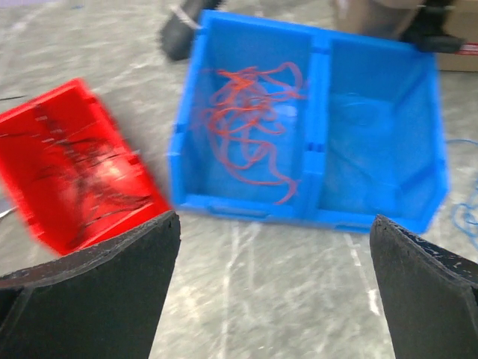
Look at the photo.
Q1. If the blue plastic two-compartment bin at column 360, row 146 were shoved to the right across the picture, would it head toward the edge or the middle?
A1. the edge

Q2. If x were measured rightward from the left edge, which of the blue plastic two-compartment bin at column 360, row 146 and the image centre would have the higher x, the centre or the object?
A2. the object

